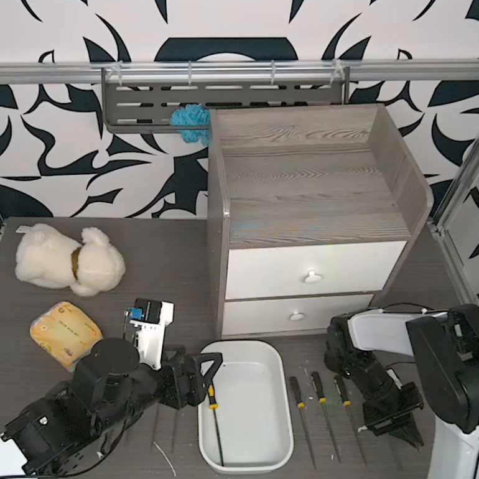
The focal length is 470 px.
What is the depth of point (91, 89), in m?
0.989
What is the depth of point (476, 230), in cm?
113.1
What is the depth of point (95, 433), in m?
0.537
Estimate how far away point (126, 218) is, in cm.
125.2
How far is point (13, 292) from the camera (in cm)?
106.3
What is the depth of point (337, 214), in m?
0.798
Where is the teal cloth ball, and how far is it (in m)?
(193, 122), 0.921 m
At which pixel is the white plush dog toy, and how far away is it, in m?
(46, 257), 0.999 m
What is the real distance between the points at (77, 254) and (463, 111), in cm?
90.4
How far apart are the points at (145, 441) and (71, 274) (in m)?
0.391
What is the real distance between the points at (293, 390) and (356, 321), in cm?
24.9
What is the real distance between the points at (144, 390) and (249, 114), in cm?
53.3
